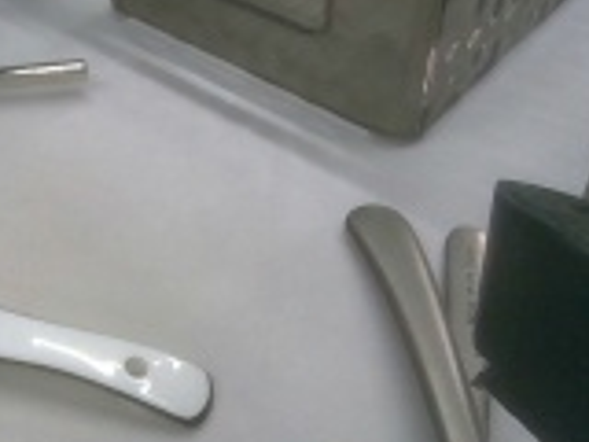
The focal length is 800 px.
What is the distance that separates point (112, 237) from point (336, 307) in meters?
0.073

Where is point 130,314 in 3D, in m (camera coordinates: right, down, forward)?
(-0.048, 0.027, 0.229)

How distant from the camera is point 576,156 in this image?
0.282m

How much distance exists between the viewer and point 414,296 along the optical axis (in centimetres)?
23.3

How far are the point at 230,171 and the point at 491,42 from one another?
0.340 feet

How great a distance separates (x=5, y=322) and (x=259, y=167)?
0.332 ft

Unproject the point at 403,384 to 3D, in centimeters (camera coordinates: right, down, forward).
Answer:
(2.7, 4.2, 21.9)

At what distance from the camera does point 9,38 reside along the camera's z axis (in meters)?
0.323

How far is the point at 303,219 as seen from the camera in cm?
25.7

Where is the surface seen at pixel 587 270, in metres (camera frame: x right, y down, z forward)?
(0.029, 0.005, 0.089)

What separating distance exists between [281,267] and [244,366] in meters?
0.036

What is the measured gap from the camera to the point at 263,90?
302 mm

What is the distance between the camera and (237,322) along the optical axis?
9.02 inches

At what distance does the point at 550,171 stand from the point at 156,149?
5.10 inches

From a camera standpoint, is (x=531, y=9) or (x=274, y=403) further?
(x=531, y=9)

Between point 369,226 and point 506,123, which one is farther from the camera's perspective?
point 506,123

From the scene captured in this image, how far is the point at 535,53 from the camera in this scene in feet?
1.050

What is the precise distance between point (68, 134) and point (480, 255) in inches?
5.69

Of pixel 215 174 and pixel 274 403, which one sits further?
pixel 215 174

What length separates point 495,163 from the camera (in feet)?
0.913

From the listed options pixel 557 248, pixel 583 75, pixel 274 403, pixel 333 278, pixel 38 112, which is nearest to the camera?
pixel 557 248

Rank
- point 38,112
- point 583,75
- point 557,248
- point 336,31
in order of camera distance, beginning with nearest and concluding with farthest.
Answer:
point 557,248 < point 336,31 < point 38,112 < point 583,75

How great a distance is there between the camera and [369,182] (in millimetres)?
270
